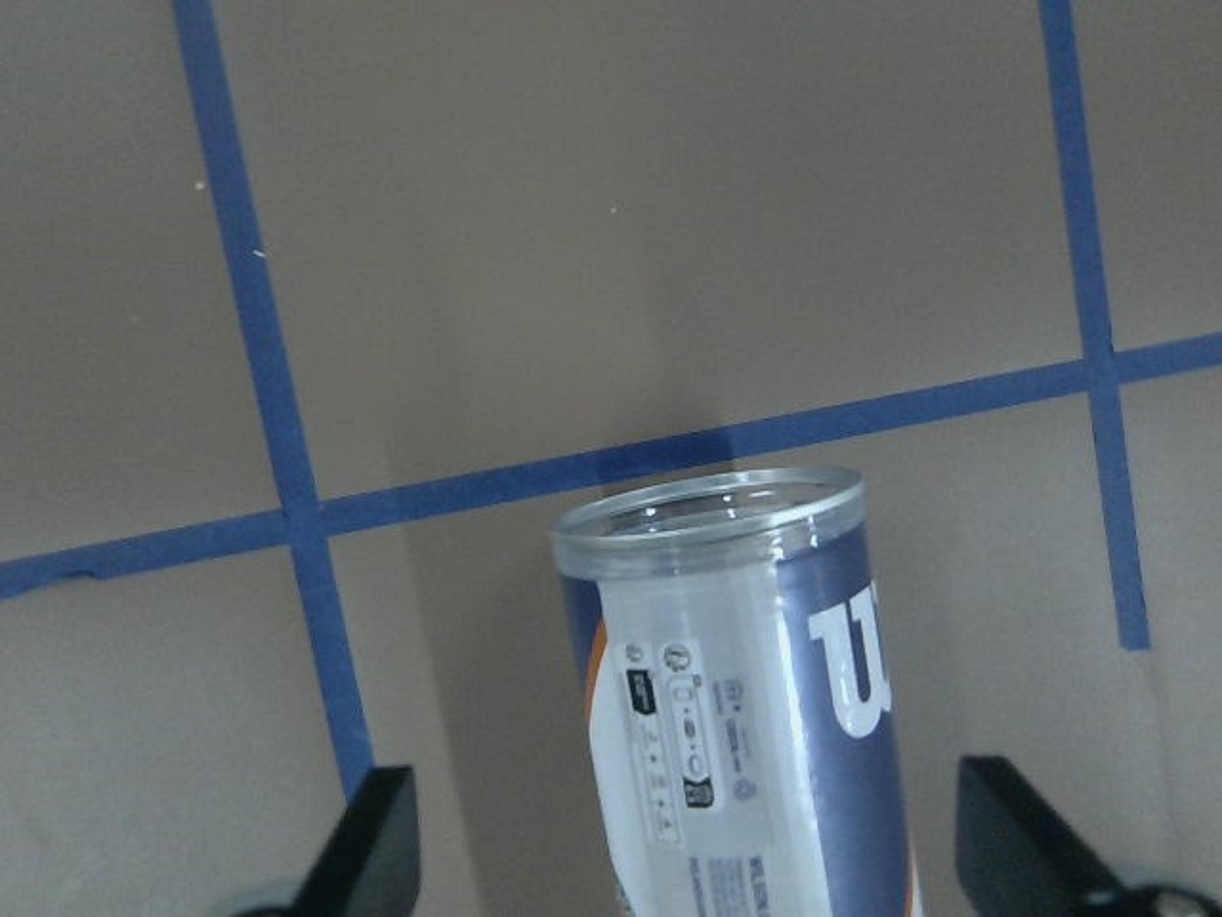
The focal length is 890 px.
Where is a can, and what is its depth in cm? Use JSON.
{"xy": [722, 597], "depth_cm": 18.1}
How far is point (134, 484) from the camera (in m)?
0.236
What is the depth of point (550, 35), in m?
0.240
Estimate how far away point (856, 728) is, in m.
0.191
